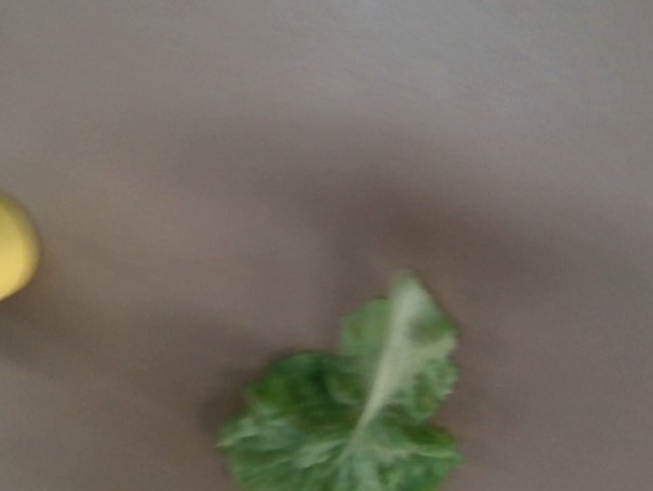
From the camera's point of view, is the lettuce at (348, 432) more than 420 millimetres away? No.
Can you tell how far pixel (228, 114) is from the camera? 301 millimetres.
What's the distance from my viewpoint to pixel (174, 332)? 331 millimetres.
